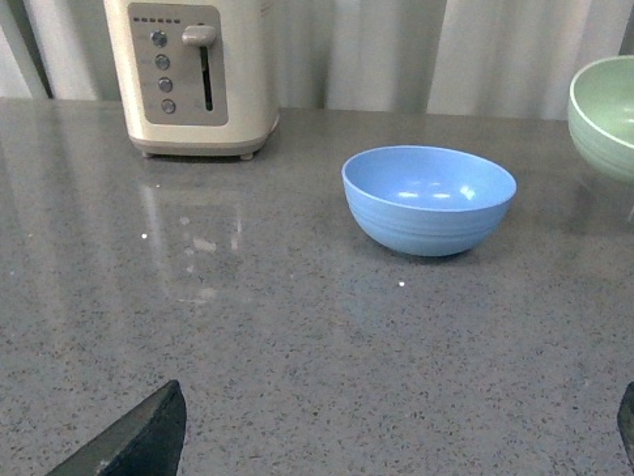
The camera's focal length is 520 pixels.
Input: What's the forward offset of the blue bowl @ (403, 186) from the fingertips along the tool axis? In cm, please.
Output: Roughly 37.1 cm.
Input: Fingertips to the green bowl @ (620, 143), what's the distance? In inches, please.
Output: Around 15.9 in to the green bowl @ (620, 143).
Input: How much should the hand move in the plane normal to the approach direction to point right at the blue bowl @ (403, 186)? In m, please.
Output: The alignment correction needed for the blue bowl @ (403, 186) in gripper coordinates is 0.040 m to the right and 0.082 m down.
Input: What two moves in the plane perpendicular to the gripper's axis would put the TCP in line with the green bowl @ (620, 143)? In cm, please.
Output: It's 21.0 cm to the right and 3.5 cm down in the gripper's frame.
